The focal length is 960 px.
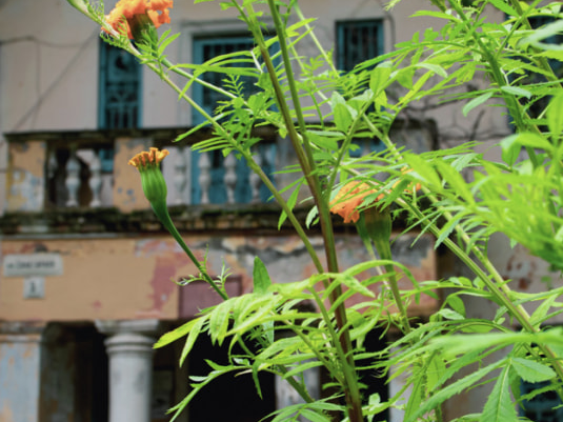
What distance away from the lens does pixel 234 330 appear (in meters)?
0.92

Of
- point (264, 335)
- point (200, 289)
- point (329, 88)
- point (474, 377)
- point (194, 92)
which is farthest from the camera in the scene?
point (194, 92)

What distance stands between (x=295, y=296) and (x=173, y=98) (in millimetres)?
9113

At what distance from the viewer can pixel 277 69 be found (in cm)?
128

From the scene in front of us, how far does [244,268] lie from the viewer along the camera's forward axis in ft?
25.8

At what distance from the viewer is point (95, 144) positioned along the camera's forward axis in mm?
8499

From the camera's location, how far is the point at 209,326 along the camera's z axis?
1.09 meters

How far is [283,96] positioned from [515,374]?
1.39 ft

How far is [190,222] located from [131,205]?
60 cm

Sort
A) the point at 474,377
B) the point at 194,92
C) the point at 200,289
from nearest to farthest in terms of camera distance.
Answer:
1. the point at 474,377
2. the point at 200,289
3. the point at 194,92

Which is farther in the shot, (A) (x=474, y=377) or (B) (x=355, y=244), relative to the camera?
(B) (x=355, y=244)

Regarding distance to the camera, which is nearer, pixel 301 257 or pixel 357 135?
pixel 357 135

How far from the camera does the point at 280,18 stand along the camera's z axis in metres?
1.18

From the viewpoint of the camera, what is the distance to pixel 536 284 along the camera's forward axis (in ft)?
30.0

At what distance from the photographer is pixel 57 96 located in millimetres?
10157

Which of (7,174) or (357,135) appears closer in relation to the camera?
(357,135)

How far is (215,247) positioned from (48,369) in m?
2.04

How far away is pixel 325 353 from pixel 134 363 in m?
7.19

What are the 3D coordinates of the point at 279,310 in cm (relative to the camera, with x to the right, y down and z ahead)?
(0, 12, 112)

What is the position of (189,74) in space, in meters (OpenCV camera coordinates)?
(-0.12, -0.18, 1.25)

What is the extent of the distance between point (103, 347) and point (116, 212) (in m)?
2.53

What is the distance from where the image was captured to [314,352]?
1147 millimetres

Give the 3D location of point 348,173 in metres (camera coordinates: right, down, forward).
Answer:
(0.09, -0.05, 1.30)
